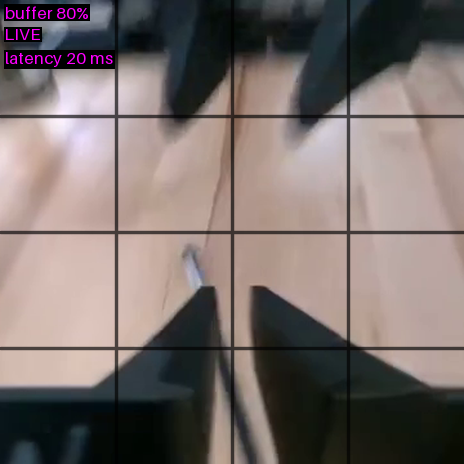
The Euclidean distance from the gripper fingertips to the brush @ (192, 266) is twelve centimetres.
